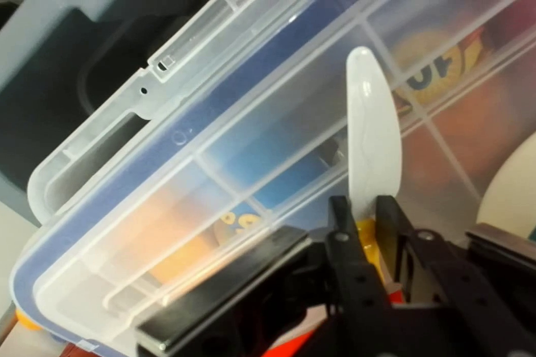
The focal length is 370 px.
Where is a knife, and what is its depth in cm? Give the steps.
Pixel: (373, 137)
Edges: (348, 164), (401, 163)
Span in the image = sqrt((401 - 348)^2 + (164 - 163)^2) = 53 px
Real span ≈ 2.3 cm
Distance from the camera = focal length * real span / span in the image = 370 * 2.3 / 53 = 16.1 cm
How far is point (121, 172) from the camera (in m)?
0.17
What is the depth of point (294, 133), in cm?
15.9
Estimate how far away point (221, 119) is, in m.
0.16
